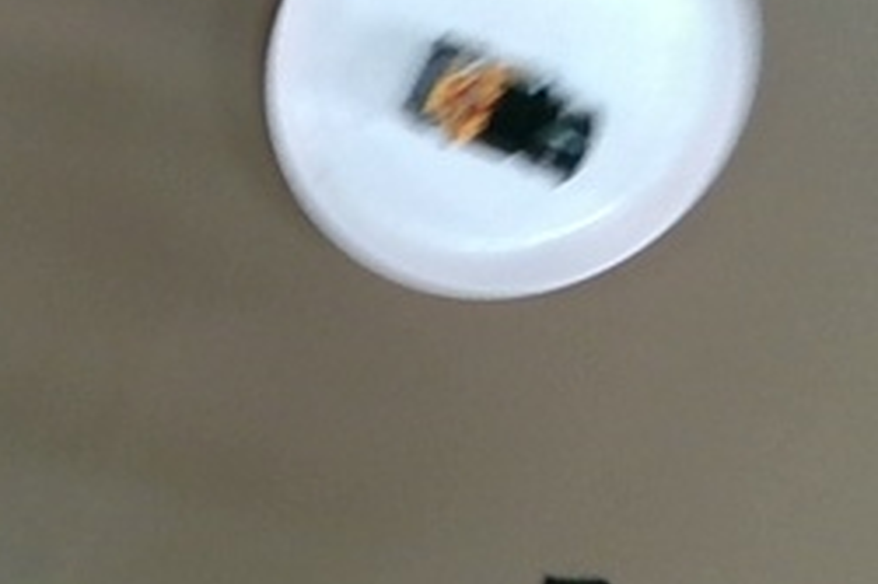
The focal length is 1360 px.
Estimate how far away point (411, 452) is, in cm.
58.8
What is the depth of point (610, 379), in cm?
58.0
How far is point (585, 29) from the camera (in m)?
0.523
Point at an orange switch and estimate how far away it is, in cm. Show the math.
Pixel: (505, 117)
Opposite edges: (416, 76), (587, 149)
Apparent span = √((587 - 416)² + (149 - 76)²) = 186 px
True span ≈ 7.5 cm
Distance from the camera = focal length × true span / apparent span = 1360 × 7.5 / 186 = 54.8 cm
